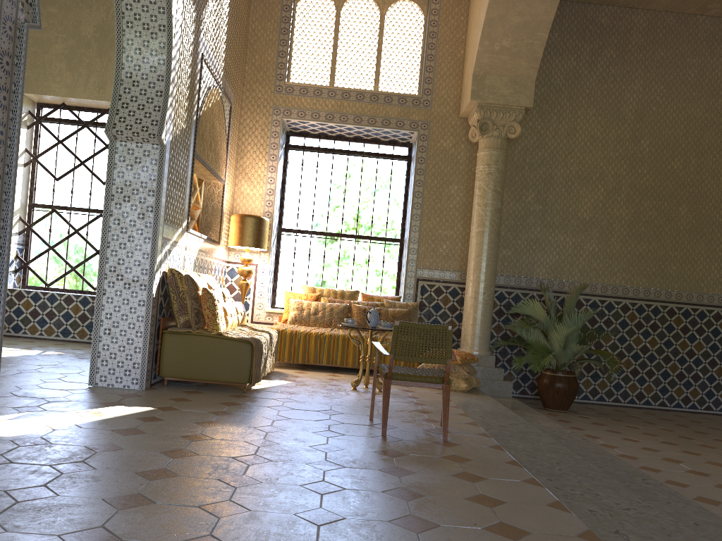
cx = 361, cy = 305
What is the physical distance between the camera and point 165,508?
152 inches

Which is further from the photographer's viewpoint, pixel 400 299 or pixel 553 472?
pixel 400 299

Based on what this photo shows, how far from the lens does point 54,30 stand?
12.7m

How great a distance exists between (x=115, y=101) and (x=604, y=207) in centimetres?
975

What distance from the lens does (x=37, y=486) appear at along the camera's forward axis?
4.03 metres

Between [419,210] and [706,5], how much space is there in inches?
281

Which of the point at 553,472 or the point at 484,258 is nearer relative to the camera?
the point at 553,472

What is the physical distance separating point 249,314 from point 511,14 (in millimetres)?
7513

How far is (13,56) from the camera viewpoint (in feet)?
14.1

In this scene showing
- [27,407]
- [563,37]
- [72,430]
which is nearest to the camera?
[72,430]

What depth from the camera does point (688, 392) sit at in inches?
518

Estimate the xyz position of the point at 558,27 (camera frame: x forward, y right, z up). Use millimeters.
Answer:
(13006, 4120, 5787)

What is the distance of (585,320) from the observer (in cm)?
1144

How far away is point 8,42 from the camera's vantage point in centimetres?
422

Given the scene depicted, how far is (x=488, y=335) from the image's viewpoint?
39.9 ft

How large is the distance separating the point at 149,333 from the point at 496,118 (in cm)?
777

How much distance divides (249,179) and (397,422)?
734cm

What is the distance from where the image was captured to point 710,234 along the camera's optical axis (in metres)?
13.1

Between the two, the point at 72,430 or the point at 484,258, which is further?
the point at 484,258

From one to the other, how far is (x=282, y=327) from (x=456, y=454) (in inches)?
251

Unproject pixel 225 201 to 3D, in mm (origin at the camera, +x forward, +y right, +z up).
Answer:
(12002, -2609, 2006)

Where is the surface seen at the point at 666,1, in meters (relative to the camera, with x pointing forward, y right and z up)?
(12.65, 6.19, 6.17)

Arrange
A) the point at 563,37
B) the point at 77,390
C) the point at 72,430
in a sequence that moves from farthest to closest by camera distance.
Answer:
1. the point at 563,37
2. the point at 77,390
3. the point at 72,430
